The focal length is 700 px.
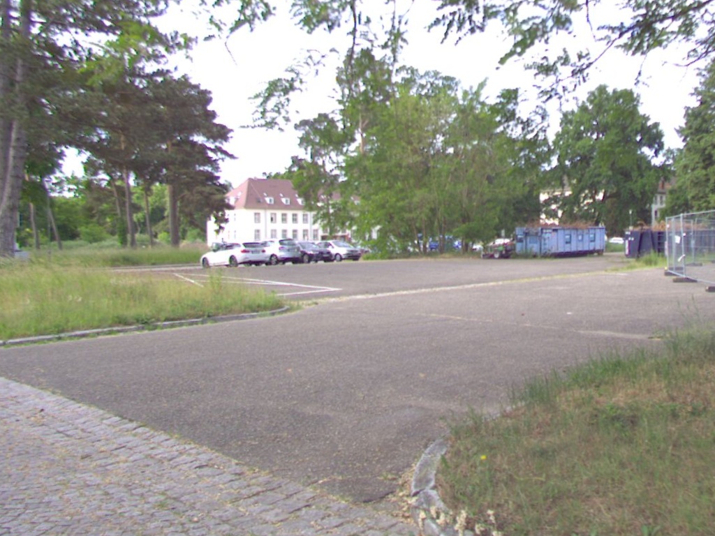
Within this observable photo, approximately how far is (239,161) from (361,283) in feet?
130

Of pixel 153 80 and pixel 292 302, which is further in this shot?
pixel 153 80

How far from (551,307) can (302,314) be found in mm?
5283

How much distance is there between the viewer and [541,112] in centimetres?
539

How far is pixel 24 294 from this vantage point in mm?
13986

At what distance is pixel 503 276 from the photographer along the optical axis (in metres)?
26.5

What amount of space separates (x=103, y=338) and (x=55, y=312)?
150 cm

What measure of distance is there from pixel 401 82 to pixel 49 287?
46.1 feet

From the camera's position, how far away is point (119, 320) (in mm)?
13198

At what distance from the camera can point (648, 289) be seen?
18044 millimetres

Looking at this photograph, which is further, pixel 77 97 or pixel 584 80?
pixel 77 97

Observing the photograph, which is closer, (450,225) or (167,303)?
(167,303)

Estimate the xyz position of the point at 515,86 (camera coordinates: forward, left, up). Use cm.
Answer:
(525, -123, 138)

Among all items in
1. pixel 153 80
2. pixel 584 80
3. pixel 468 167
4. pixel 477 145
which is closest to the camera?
pixel 584 80

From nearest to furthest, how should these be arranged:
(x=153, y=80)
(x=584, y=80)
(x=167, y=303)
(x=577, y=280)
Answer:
(x=584, y=80) < (x=167, y=303) < (x=577, y=280) < (x=153, y=80)

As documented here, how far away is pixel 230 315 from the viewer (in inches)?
573

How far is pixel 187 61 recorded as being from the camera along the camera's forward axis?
11.0 ft

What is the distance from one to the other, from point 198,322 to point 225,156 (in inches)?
1895

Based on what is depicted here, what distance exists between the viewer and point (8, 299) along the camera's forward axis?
49.9ft

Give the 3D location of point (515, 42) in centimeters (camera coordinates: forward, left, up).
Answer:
(279, -66, 91)

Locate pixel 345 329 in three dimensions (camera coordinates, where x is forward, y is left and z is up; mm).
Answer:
(11841, 156, -980)

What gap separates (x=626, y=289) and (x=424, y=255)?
24.7 meters

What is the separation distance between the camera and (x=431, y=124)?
40.1 metres
